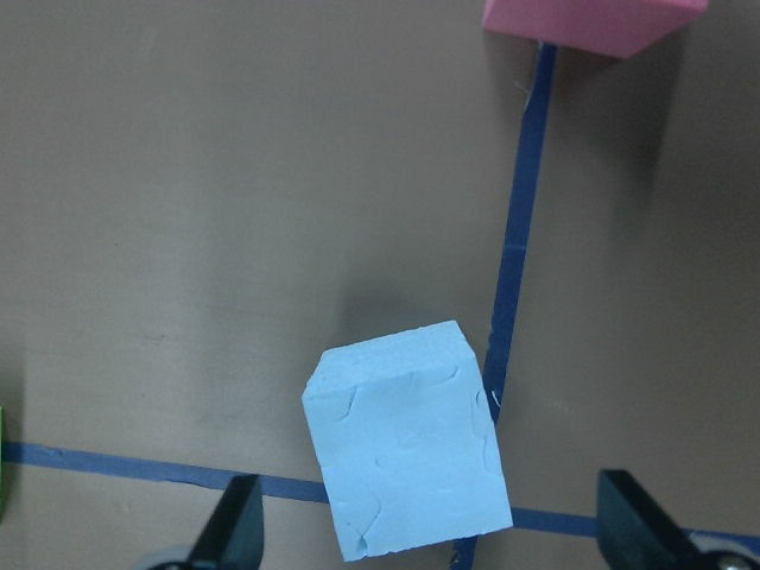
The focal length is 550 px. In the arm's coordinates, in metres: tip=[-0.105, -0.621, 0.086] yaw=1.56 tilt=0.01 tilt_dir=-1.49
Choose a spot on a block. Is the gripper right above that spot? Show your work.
Block: at (401, 430)
Spot straight below the gripper: (422, 452)
Error right in the picture ≈ -0.006 m
Error up in the picture ≈ 0.007 m
Picture right, in the arm's axes = (cos(yaw), sin(yaw)) = (cos(1.56), sin(1.56)) = (0.011, 1.000)
Picture up, in the arm's axes = (-sin(yaw), cos(yaw)) = (-1.000, 0.011)
Move = error right * picture right + error up * picture up = -0.006 * (0.011, 1.000) + 0.007 * (-1.000, 0.011) = (-0.007, -0.006) m
Goal = tip + move = (-0.105, -0.621) + (-0.007, -0.006) = (-0.112, -0.627) m
Length of the move = sqrt((-0.007)^2 + (-0.006)^2) = 0.009 m
Lined up (within 0.02 m)? 0.009 < 0.02, so yes
